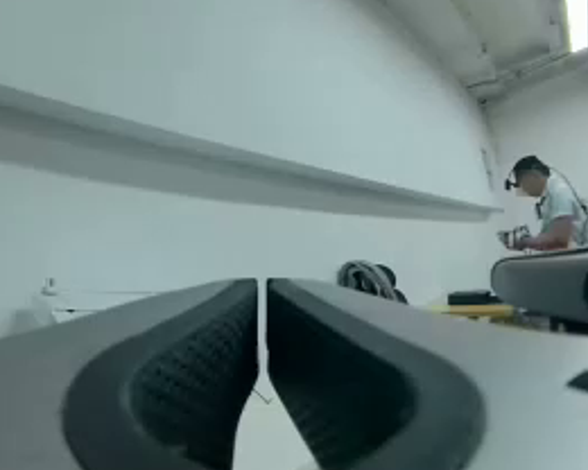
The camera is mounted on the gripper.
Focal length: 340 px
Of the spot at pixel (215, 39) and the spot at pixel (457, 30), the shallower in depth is the spot at pixel (215, 39).
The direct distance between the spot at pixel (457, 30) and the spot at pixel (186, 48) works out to 2.90 m.
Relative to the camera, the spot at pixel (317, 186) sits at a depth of 1.63 m.
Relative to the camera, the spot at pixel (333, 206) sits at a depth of 1.71 m.
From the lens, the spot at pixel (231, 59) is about 1.07 m away.
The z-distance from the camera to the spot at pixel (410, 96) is 2.29 m.
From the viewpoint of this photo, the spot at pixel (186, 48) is 0.93 m away.
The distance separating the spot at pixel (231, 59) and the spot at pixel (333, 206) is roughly 0.89 m.
